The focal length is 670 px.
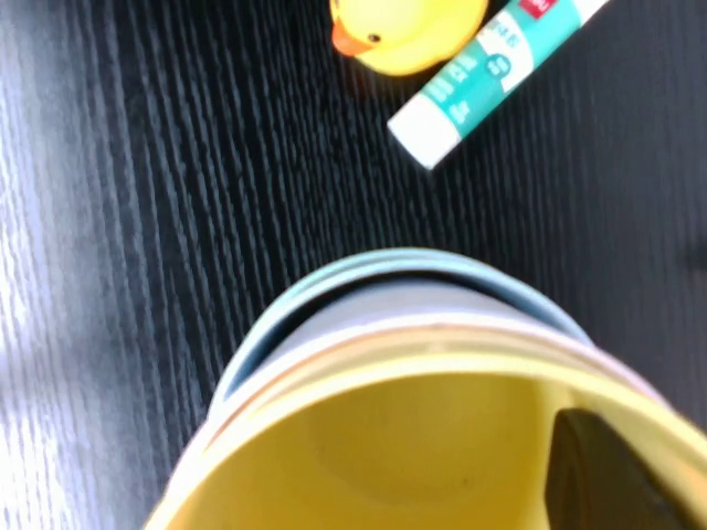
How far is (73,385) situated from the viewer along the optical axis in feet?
0.690

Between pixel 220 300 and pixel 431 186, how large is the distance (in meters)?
0.075

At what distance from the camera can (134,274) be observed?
0.207m

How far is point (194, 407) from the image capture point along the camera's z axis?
0.211 m

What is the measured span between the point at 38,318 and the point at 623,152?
0.621ft

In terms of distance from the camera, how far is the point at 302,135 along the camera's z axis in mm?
203

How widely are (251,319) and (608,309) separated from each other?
0.114 metres

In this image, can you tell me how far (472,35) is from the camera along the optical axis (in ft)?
0.633

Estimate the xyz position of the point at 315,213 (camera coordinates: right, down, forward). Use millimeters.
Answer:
(-9, -18, 206)

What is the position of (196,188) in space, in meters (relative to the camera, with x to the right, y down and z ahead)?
(-0.045, -0.026, 0.204)

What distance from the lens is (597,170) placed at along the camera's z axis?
0.211 metres

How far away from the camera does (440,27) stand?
0.184m

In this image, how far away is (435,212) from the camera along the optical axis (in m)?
0.211

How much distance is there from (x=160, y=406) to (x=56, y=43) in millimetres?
115
